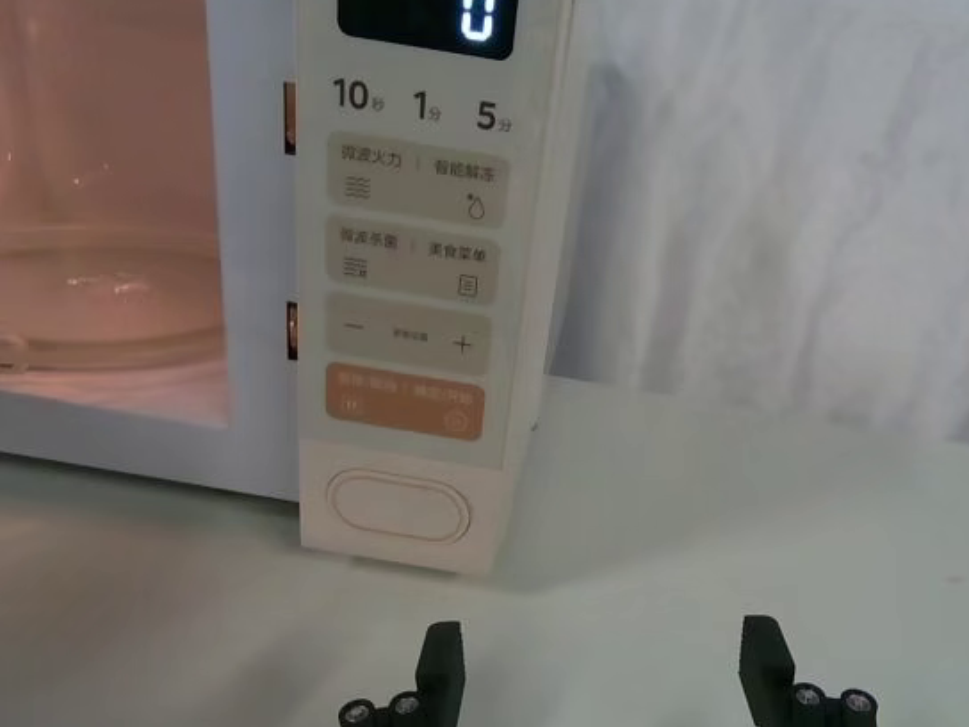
How long is the oval button at its longest point?

Somewhere around 5.7 cm.

The display seen at column 465, row 15 to the oval button seen at column 389, row 505, how far?

They're about 17.3 cm apart.

Depth-wise, which is further back, the oval button or the display?

The oval button is the farther one.

